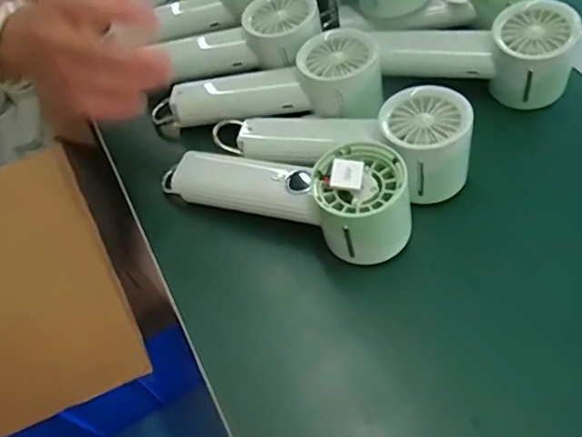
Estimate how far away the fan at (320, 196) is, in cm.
38.0
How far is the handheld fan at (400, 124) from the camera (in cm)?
40.0
